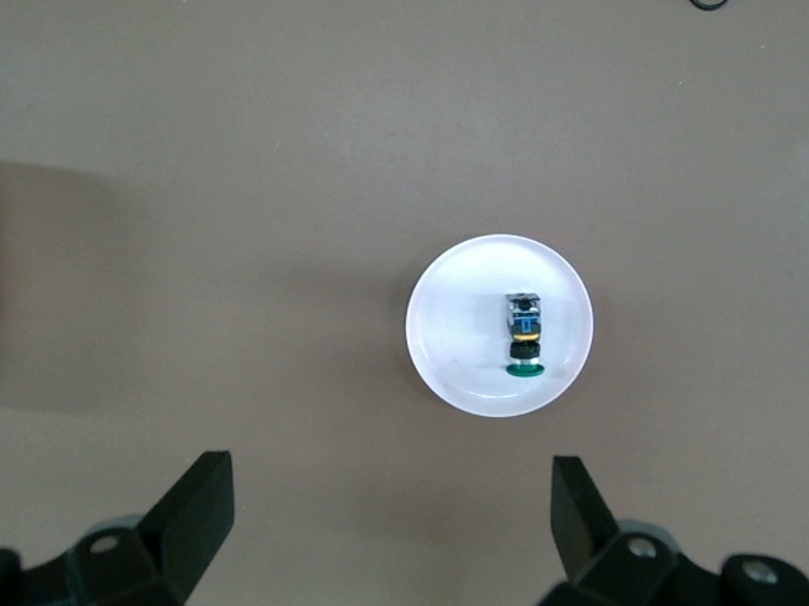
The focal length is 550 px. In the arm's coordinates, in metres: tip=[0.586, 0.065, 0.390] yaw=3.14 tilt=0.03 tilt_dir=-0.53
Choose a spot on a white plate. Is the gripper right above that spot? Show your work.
White plate: pixel (455, 330)
Where the gripper would land: (429, 291)
Offset right in the image ≈ 0.026 m
Offset up in the image ≈ -0.041 m
Image right, in the arm's axes = (cos(yaw), sin(yaw)) = (cos(3.14), sin(3.14)) = (-1.000, 0.002)
Image up, in the arm's axes = (-sin(yaw), cos(yaw)) = (-0.002, -1.000)
Move = offset right × image right + offset up × image up = 0.026 × (-1.000, 0.002) + (-0.041) × (-0.002, -1.000) = (-0.026, 0.041) m
Target = tip + move = (0.586, 0.065) + (-0.026, 0.041) = (0.560, 0.106) m
Length of the move = √((-0.026)² + 0.041²) = 0.049 m
Lined up (within 0.02 m)? 0.049 ≥ 0.02, so no
